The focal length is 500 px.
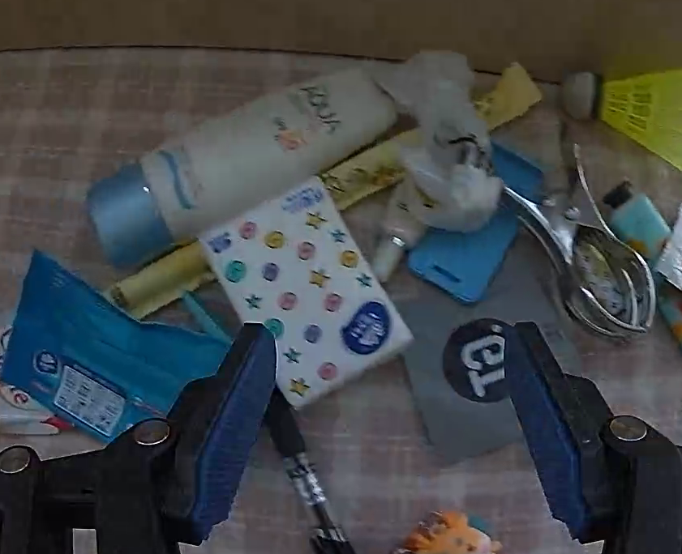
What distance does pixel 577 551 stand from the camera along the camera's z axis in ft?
0.625

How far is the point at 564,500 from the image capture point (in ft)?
0.234

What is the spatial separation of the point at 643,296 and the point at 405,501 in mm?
139

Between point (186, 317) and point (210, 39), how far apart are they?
13.8cm

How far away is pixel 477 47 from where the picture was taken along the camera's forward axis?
0.719 ft

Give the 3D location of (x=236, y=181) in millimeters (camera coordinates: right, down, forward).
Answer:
(-43, -38, 196)

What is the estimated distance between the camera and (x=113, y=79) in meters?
0.237

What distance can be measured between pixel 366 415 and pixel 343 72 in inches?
6.13

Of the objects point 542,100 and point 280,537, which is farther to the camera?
point 542,100

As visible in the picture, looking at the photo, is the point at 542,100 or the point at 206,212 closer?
the point at 206,212

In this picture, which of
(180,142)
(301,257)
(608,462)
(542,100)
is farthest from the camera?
(542,100)

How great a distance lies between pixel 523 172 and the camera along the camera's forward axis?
224 mm

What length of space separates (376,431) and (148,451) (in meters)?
0.141

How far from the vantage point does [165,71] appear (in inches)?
9.37

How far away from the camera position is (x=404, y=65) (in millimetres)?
218

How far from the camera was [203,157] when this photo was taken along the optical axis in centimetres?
19.9

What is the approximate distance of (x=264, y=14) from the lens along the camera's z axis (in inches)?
8.33

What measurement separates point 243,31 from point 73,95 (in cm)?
10.4

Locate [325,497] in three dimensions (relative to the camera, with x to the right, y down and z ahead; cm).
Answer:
(-0.8, 9.3, 19.5)

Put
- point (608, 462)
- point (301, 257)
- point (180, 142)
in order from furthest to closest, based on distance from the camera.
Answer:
point (180, 142)
point (301, 257)
point (608, 462)

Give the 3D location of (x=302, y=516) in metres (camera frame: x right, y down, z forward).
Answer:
(-0.018, 0.102, 0.195)
